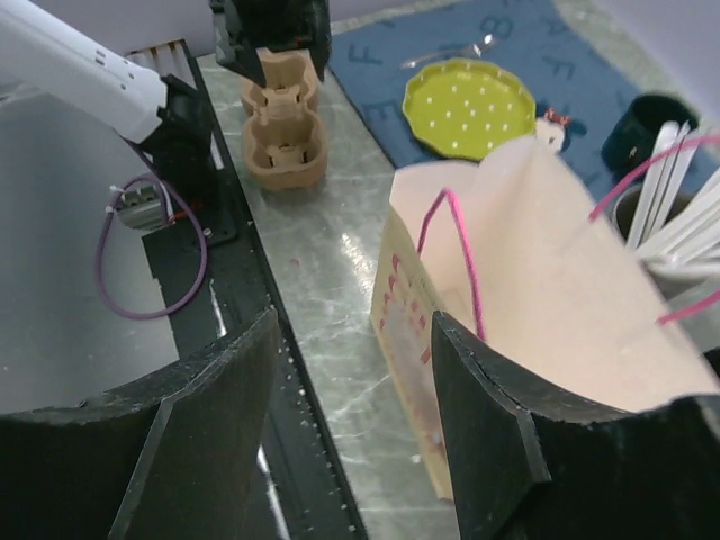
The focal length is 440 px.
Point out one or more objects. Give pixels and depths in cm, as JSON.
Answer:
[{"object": "paper bag", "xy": [529, 293], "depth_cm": 37.6}]

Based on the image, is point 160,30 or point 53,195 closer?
point 53,195

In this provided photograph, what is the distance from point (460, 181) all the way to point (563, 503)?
0.265 m

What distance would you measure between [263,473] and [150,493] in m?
0.427

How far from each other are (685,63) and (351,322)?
26.70 inches

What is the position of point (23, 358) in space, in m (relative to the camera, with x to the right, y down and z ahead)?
(-0.389, 0.102, 0.492)

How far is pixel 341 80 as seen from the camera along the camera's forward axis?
0.688 m

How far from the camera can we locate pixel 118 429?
2.25 inches

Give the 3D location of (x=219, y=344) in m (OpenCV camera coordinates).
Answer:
(-0.038, 0.020, 0.113)

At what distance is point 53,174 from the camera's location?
60.1cm

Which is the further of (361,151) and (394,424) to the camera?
(361,151)

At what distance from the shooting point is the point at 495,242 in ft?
1.282

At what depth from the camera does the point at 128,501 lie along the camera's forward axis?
64mm

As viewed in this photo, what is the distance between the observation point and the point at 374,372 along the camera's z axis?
0.500m

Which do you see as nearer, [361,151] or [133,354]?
[133,354]

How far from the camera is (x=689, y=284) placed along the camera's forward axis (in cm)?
39.7

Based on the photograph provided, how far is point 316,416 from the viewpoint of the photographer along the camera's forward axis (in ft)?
1.576

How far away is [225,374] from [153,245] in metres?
0.518
